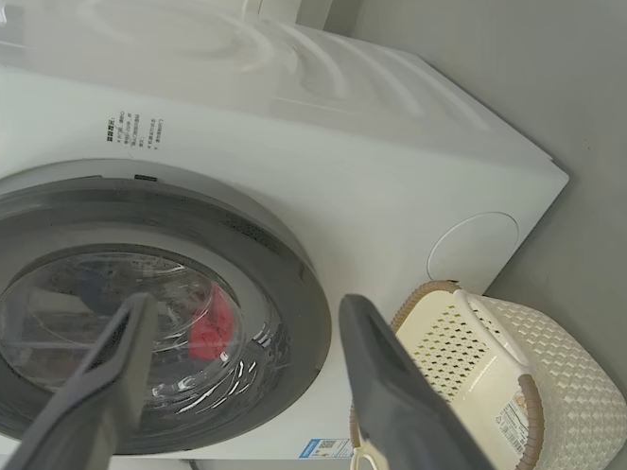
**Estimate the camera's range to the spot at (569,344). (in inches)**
19.1 in

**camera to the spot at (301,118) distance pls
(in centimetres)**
44.0 cm

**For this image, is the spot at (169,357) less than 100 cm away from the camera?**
yep

